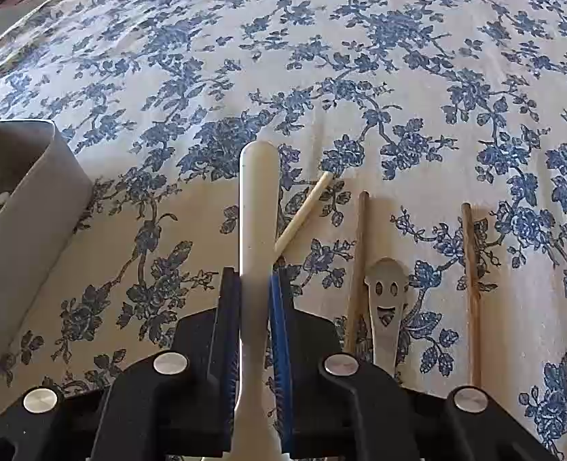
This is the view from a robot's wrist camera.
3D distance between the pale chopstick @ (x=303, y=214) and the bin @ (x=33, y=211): 150 mm
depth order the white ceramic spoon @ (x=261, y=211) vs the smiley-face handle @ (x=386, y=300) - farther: the smiley-face handle
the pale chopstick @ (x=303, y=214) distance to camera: 217 mm
